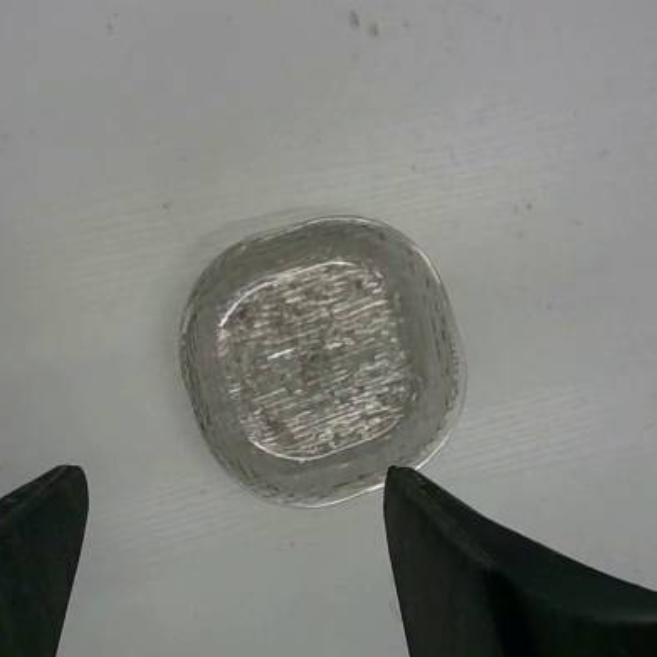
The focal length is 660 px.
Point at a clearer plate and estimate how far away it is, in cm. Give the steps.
Location: (323, 357)
Edge pixels: (192, 403), (453, 316)
Apparent span = √((453 − 192)² + (403 − 316)²) = 275 px
True span ≈ 15.4 cm
Depth = focal length × true span / apparent span = 660 × 15.4 / 275 = 37.0 cm
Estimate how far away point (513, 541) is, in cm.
9.8
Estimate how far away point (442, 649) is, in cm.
10.4
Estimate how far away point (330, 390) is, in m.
0.368
